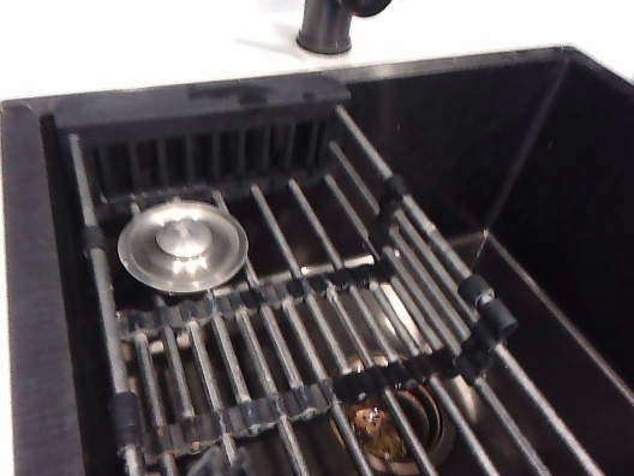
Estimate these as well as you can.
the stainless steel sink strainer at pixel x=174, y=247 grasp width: 3 in
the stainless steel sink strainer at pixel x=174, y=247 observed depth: 14 in
